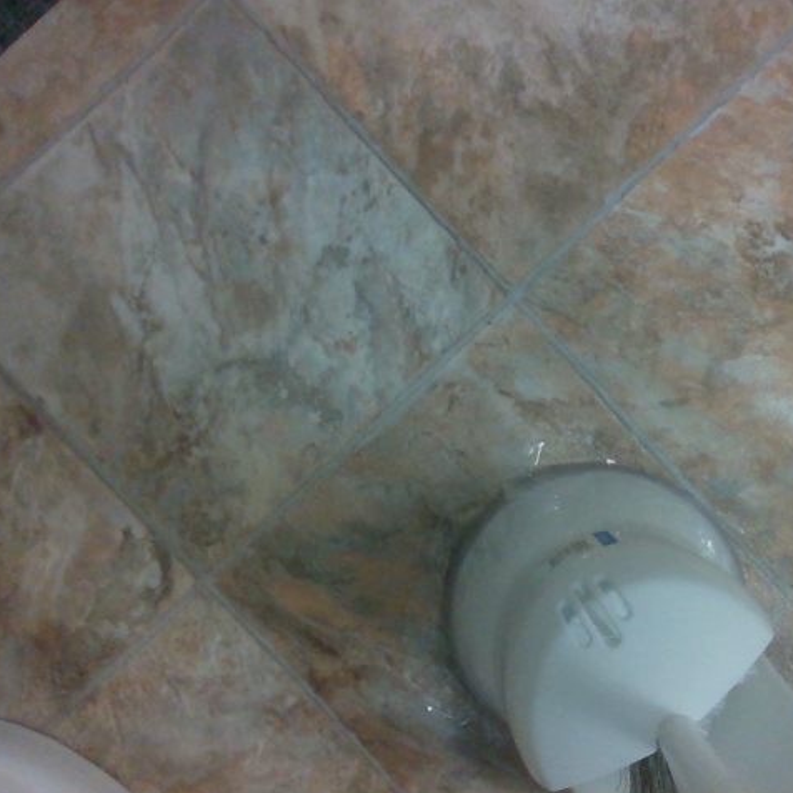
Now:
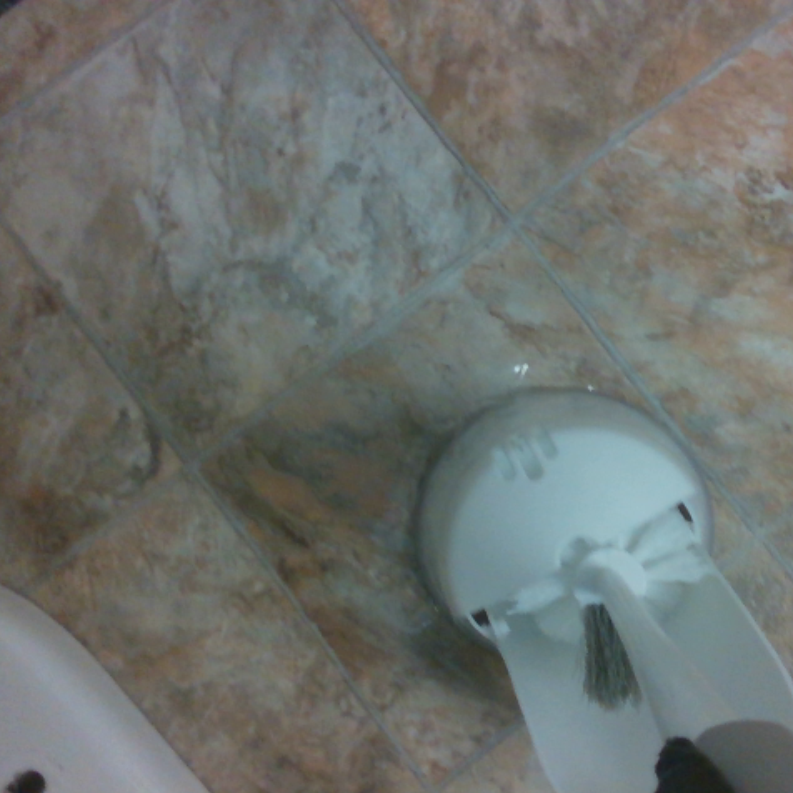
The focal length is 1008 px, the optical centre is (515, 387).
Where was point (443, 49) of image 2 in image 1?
[427, 120]
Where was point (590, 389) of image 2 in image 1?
[609, 462]
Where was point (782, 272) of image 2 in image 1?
[790, 327]
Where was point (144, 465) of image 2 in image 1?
[156, 586]
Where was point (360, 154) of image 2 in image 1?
[347, 235]
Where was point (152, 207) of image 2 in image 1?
[131, 309]
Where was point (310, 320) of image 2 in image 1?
[314, 416]
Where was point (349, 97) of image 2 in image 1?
[329, 175]
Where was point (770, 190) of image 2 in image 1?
[771, 243]
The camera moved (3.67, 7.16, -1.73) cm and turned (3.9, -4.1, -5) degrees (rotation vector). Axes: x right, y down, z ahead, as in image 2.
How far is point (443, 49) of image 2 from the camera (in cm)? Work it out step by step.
In image 1: (427, 120)
Lens distortion: small
Without the rotation = (427, 120) rotated by (-3.9, 4.1, 5) degrees = (520, 189)
Disparity in y = 189 − 49 = 140 px
Pixels from centre = 189 − 387 = -198 px
Depth = (focal length × move down − pixels from centre × move ahead) / disparity = (1008 × 7.16 − (-198) × (-1.73)) / 140 = (7217.28 − 342.54) / 140 = 6874.74 / 140 = 49.1 cm
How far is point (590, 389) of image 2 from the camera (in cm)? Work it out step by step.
In image 1: (609, 462)
Lens distortion: small
Without the rotation = (609, 462) rotated by (-3.9, 4.1, 5) degrees = (673, 544)
Disparity in y = 544 − 389 = 155 px
Pixels from centre = 544 − 387 = 157 px
Depth = (focal length × move down − pixels from centre × move ahead) / disparity = (1008 × 7.16 − 157 × (-1.73)) / 155 = (7217.28 − (-271.61)) / 155 = 7488.89 / 155 = 48.3 cm
